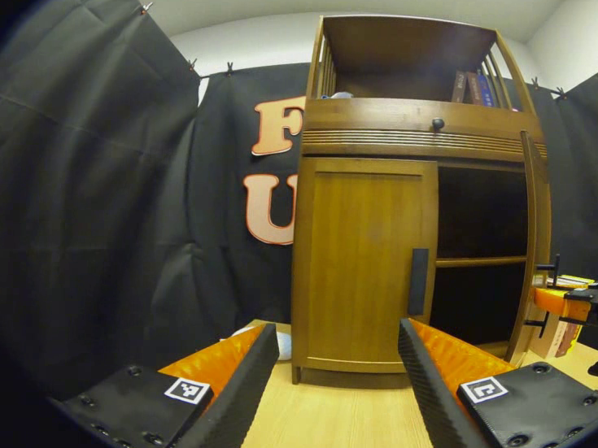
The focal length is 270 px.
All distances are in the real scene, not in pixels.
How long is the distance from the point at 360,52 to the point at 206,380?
1.06 metres

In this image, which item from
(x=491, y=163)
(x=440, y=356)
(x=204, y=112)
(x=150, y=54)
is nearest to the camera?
(x=440, y=356)

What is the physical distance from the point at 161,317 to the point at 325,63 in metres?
1.24

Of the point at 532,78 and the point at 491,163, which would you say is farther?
the point at 532,78

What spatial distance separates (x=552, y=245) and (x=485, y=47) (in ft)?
2.98

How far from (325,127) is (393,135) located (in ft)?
0.47

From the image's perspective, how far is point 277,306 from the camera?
1.08 meters

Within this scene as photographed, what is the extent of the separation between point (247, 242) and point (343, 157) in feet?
2.38

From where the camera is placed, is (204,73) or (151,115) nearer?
(151,115)

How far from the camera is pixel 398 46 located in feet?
2.18

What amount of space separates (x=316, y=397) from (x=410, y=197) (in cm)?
54.1

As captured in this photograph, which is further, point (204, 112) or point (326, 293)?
point (204, 112)

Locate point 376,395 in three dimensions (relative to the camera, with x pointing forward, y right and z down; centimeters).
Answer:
(45.5, 15.5, 45.3)

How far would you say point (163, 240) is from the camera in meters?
0.99

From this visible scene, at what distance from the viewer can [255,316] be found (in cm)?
110.5

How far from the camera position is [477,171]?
1.499 feet

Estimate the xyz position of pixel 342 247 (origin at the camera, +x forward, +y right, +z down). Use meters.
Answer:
(0.494, 0.084, 0.052)

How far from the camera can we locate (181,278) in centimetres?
102.9

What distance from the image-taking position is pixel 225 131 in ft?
3.79

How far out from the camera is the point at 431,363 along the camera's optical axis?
0.10 meters

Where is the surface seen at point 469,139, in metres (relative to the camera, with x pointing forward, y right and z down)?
(0.424, 0.347, -0.196)

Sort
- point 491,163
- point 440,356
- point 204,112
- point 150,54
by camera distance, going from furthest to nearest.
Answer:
point 204,112
point 150,54
point 491,163
point 440,356

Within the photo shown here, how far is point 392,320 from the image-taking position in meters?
0.46
